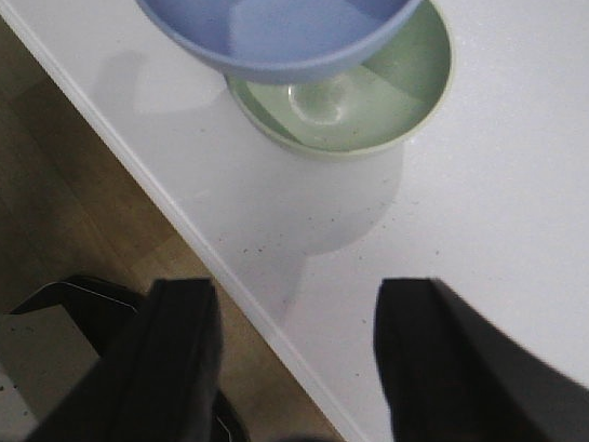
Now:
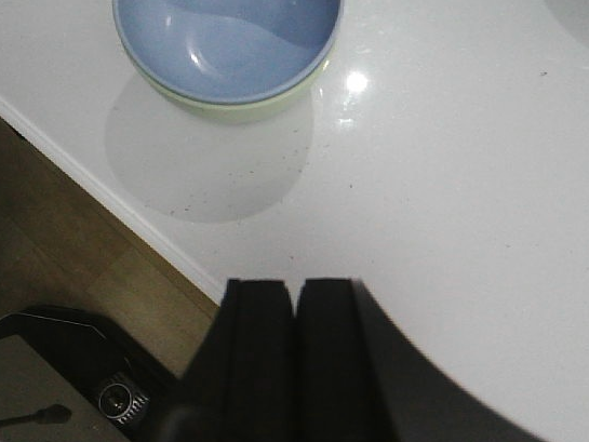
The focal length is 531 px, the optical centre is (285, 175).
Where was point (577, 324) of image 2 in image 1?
out of view
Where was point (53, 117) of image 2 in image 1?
[139, 130]
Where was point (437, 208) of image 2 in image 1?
[532, 290]
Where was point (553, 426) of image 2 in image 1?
out of view
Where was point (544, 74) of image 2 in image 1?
out of view
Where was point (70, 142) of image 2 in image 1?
[153, 159]
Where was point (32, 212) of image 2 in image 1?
[89, 183]
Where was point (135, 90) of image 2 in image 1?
[224, 112]
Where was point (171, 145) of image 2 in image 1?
[254, 177]
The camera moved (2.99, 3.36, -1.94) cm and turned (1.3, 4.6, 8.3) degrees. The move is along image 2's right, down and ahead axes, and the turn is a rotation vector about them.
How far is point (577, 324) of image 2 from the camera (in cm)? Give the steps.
Match in image 1: out of view, so can't triangulate
Depth ≈ 31.8 cm
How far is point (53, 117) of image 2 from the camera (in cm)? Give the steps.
Match in image 1: (139, 130)
Lens distortion: small
Without the rotation = (139, 130) rotated by (-1.3, -4.6, -8.3) degrees = (88, 166)
Disparity in y = 166 − 117 = 49 px
Pixels from centre = 166 − 175 = -9 px
Depth = (focal length × move down − pixels from centre × move ahead) ÷ disparity = (531 × 3.36 − (-9) × (-1.94)) ÷ 49 = (1784.16 − 17.46) ÷ 49 = 1766.7 ÷ 49 = 36.1 cm
